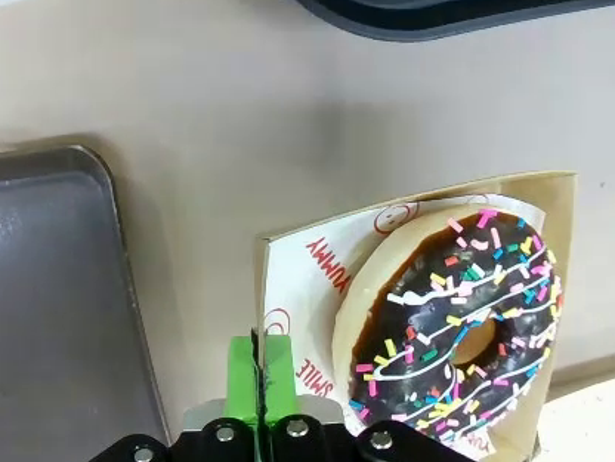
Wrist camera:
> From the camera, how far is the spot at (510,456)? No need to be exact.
21 cm
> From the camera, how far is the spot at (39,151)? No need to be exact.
31 cm
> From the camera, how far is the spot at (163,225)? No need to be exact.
35 cm
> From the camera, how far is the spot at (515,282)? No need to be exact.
17 cm
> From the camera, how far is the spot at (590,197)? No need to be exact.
35 cm
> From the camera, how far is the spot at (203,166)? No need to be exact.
34 cm
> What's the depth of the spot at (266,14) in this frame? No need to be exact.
31 cm
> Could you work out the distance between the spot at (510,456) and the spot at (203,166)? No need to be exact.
25 cm
